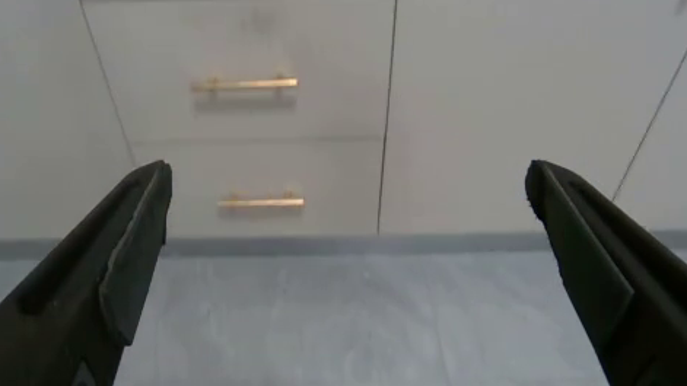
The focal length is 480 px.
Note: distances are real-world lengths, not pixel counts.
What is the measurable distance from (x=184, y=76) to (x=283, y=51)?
15.3 cm

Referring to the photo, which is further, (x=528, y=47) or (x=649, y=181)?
(x=649, y=181)

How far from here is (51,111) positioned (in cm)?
72.8

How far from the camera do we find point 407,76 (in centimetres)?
69.6

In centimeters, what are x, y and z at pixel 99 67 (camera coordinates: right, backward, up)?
(-35.5, -67.2, 18.3)

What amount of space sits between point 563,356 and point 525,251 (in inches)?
8.33

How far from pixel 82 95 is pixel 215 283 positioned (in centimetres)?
41.5

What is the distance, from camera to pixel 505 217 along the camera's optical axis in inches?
36.26

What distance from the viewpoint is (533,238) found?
0.946 m

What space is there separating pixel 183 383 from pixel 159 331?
0.123 metres

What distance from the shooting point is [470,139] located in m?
0.782

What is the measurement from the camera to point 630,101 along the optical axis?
0.751 meters

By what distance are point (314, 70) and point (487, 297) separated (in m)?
0.514

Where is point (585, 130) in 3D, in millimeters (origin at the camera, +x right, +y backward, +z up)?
(388, -787, 101)

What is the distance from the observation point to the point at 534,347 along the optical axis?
0.819 meters

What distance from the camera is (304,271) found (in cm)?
92.5

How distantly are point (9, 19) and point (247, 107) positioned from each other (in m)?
0.340

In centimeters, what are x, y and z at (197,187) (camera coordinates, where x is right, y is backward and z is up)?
(-26.4, -85.0, 1.0)

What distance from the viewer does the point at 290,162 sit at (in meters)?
0.801

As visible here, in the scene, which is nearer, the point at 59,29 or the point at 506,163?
the point at 59,29
